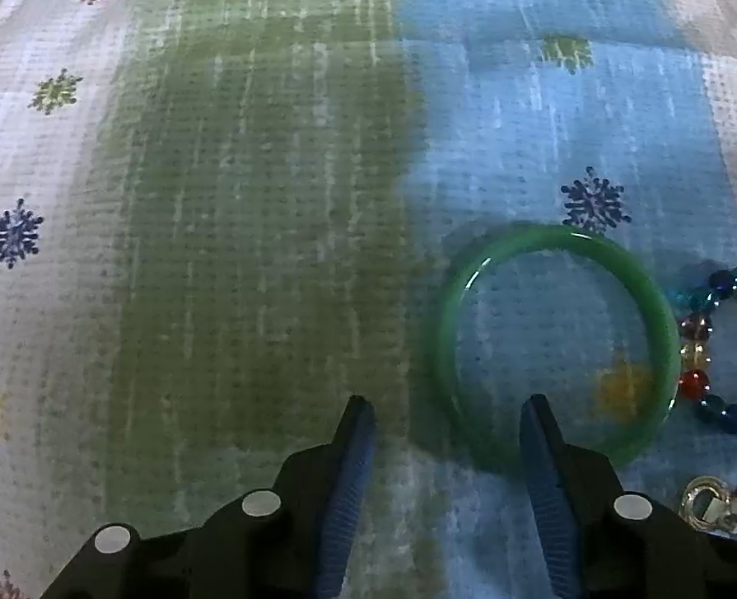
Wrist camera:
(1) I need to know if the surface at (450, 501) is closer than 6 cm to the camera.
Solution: no
